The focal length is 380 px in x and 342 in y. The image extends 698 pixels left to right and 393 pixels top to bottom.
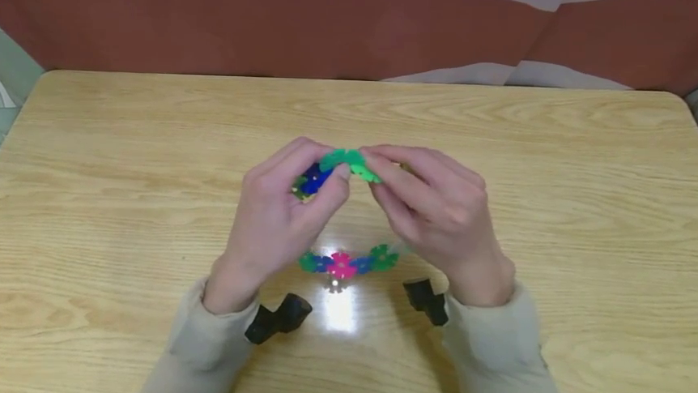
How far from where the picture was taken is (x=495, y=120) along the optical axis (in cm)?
57.6

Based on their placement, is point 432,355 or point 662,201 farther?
point 662,201

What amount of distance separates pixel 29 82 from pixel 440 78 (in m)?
0.652

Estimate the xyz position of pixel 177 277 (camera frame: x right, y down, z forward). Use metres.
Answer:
(-0.204, 0.108, 0.444)

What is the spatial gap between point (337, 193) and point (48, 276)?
1.367 feet

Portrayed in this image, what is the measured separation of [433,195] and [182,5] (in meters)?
0.415

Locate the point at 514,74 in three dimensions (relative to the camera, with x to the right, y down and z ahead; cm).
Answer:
(23.9, -19.8, 58.0)

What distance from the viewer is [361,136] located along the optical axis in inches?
21.51

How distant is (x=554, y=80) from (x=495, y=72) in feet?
0.292

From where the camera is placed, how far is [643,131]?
1.896 ft

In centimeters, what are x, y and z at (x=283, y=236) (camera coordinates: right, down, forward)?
(-4.5, 3.0, 26.1)

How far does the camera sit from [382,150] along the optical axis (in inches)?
11.51

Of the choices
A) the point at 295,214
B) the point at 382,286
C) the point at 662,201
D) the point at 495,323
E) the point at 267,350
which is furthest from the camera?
the point at 662,201

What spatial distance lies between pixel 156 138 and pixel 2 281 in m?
0.275

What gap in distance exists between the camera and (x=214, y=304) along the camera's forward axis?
27.8 centimetres

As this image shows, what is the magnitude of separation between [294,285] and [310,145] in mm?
256

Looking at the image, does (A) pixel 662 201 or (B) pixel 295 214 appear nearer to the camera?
(B) pixel 295 214

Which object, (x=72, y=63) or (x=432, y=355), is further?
(x=72, y=63)

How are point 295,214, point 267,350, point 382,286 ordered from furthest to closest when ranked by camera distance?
point 382,286 > point 267,350 > point 295,214

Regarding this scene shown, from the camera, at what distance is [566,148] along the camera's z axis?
564 mm

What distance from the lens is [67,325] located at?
1.380ft

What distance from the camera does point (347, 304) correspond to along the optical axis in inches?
18.08

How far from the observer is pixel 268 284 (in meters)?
0.463
